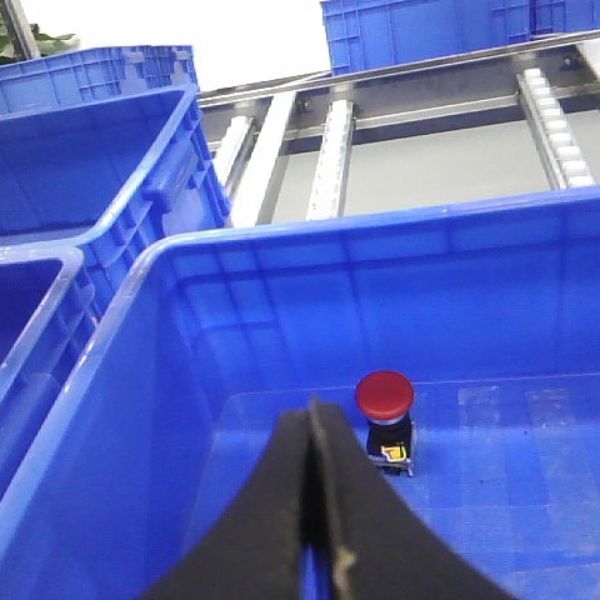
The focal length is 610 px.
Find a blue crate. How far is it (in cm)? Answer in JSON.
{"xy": [98, 74], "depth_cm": 147.0}
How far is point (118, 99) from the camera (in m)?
0.729
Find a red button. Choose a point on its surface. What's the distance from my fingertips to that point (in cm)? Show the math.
Where the fingertips would meet: at (314, 454), depth ≈ 11.7 cm
Red button: at (384, 393), depth ≈ 40.2 cm
Ahead = object depth - fingertip depth = 40.2 - 11.7 = 28.5 cm
Right of the fingertips ≈ 5.3 cm
Down from the fingertips ≈ 3.8 cm
Total distance = √(ahead² + right² + down²) = √(28.5² + 5.3² + 3.8²) = 29.2 cm
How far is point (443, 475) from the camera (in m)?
0.436
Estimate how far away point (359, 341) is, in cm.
47.4
